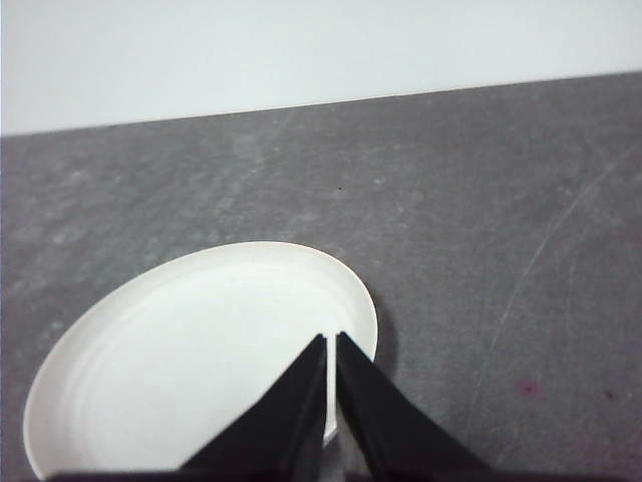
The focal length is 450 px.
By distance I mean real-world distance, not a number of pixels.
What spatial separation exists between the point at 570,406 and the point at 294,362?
7.40 inches

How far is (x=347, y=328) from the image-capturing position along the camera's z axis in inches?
11.12

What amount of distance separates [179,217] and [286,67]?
1.137ft

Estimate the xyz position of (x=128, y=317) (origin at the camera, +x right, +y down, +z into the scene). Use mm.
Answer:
(-140, 55, 318)

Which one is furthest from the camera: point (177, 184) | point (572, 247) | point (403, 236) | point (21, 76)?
point (21, 76)

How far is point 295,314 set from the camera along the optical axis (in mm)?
306

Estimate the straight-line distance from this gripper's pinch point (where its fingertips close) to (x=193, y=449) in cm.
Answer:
15.4

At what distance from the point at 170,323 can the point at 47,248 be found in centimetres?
21.2

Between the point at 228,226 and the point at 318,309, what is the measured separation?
0.554ft

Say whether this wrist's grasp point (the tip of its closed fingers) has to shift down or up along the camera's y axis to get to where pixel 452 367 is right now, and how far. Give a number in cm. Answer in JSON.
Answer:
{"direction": "down", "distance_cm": 4.3}

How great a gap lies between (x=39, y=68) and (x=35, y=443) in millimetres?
724

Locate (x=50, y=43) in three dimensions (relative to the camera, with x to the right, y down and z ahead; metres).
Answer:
(-0.443, -0.312, 0.721)

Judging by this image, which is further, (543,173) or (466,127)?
(466,127)

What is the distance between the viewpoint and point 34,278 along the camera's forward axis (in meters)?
0.403

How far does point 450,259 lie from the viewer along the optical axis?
0.340m

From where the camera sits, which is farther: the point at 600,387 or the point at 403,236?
the point at 403,236

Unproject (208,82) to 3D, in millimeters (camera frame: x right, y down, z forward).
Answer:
(-193, -250, 724)

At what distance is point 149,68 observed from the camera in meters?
0.724

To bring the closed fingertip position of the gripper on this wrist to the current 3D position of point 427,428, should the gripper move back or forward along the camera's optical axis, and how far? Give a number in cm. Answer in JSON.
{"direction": "back", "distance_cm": 4.7}

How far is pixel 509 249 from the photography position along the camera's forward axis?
340 mm

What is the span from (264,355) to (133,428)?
80 mm

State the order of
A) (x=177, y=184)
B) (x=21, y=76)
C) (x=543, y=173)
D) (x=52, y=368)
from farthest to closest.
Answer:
(x=21, y=76), (x=177, y=184), (x=543, y=173), (x=52, y=368)

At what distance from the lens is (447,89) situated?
68.1 centimetres

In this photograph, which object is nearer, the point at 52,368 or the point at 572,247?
the point at 52,368

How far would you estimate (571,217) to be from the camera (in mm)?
362

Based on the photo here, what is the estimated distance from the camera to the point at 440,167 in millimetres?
472

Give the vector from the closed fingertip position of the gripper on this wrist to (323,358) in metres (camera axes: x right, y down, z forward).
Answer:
(-0.002, -0.002, -0.017)
